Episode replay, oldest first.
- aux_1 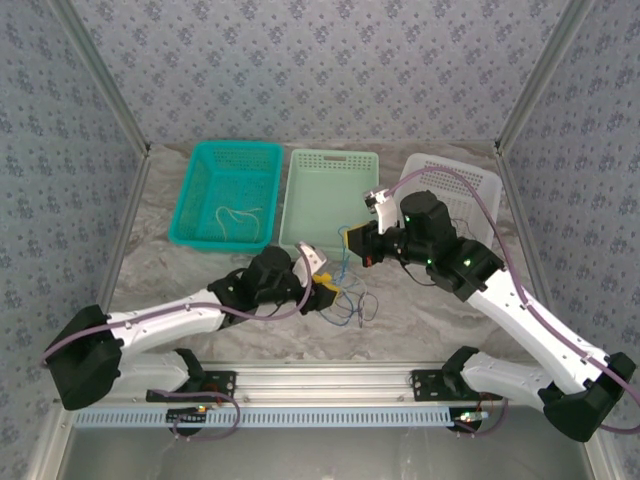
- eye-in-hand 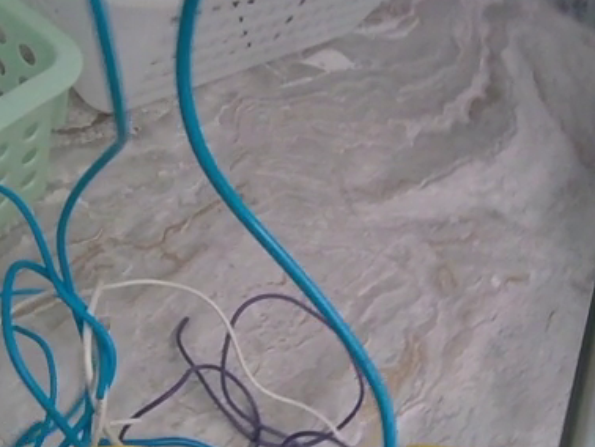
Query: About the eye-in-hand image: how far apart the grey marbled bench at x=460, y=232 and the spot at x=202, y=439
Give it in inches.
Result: 7.3
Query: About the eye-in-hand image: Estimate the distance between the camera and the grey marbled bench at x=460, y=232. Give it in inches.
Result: 13.6
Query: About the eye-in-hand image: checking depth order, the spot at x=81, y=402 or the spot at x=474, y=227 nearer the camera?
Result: spot at x=81, y=402
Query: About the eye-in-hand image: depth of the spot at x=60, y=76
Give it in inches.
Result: 8.1
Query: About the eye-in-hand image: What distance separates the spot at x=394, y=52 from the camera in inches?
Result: 16.7
